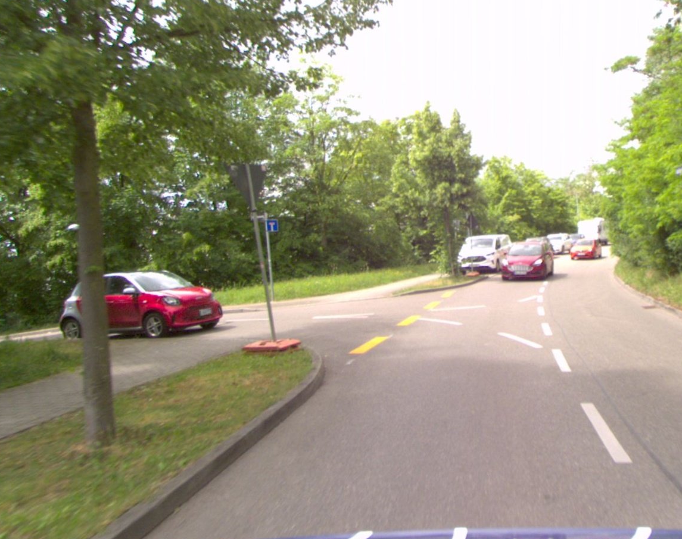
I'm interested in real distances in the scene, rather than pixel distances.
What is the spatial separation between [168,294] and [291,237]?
60.5 feet

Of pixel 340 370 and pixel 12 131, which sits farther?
pixel 340 370

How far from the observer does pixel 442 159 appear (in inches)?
848

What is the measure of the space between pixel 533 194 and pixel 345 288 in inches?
1547

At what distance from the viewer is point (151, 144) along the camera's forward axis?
6107 millimetres

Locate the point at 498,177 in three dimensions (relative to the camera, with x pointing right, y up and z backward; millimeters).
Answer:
(16445, 9402, -53076)

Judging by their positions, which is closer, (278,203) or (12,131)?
(12,131)

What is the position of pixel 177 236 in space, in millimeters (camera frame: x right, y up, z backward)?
(-7123, 1561, -27732)

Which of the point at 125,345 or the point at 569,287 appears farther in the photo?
the point at 569,287

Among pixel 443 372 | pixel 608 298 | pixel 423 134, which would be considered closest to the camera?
pixel 443 372

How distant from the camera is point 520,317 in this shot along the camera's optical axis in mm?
12165

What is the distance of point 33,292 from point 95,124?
2798cm

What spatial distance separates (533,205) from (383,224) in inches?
959

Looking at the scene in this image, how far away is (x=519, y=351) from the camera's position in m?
8.34

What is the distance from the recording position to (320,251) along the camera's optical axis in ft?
103

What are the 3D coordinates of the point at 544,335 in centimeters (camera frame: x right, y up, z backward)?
(385, -125, -960)

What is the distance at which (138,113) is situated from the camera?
13.3 feet

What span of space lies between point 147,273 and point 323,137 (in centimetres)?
1183

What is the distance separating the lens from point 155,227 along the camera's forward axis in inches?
1128

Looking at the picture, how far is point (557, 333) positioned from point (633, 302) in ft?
18.4

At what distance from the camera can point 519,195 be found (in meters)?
58.7

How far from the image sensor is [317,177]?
94.5 ft

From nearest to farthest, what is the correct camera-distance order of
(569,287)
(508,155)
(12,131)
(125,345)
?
(12,131)
(125,345)
(569,287)
(508,155)
